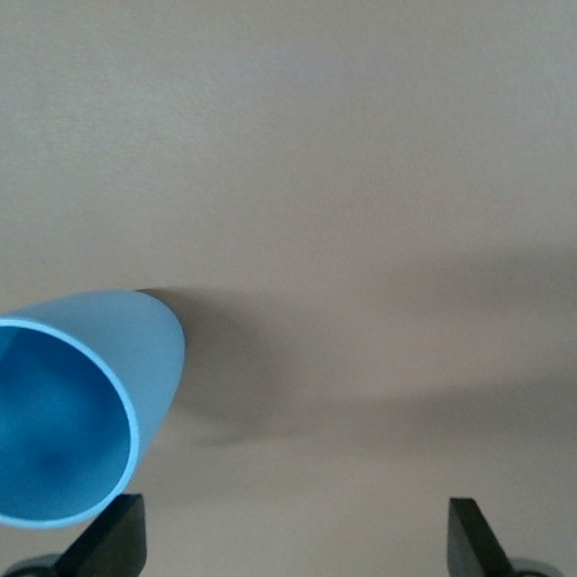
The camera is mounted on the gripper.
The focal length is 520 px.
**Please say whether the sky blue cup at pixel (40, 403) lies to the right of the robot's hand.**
No.

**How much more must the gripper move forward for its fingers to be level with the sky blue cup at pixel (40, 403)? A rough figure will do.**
It's 8 cm.

